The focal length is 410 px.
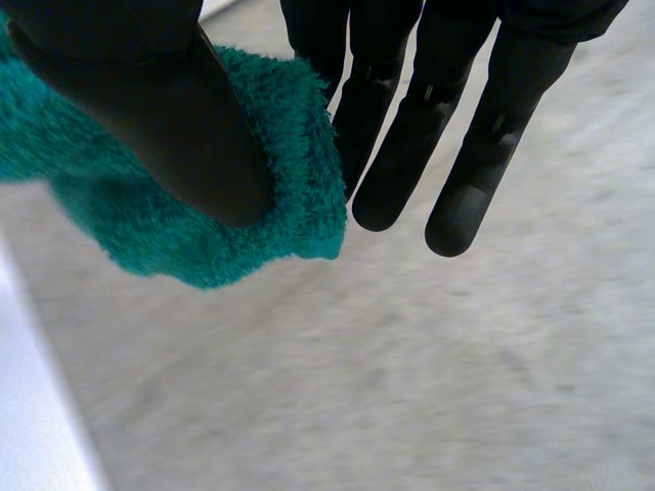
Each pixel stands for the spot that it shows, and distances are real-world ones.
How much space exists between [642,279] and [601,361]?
0.140 meters

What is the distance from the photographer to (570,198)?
2.071ft

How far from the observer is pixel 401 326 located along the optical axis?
590mm

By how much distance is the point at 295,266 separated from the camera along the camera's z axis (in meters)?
0.640

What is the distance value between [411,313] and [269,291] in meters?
0.219

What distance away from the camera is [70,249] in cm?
68.9

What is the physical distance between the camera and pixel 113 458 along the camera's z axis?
0.567 metres

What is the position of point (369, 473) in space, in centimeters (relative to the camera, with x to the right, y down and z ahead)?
(6.1, 30.5, 52.8)

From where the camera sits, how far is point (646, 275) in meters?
0.578

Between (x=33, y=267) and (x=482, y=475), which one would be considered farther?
(x=33, y=267)

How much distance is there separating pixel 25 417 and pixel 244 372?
27.4 cm

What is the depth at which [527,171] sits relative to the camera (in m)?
0.655

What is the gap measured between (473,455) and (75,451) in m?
0.533

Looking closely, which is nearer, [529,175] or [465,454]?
[465,454]

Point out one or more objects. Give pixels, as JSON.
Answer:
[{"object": "towel", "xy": [303, 194]}]

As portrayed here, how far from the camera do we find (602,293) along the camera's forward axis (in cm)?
57.6

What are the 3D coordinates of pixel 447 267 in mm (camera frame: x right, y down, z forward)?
(188, 39, 613)
